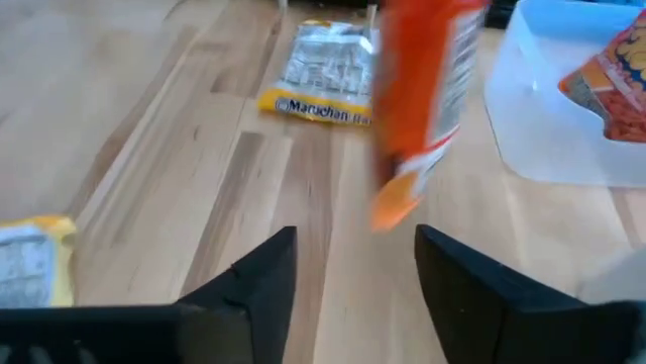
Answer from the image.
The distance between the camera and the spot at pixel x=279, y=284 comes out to 3.1 inches.
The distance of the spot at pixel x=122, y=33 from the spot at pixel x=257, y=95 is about 6.8 inches.
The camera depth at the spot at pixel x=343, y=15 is 15.3 inches.
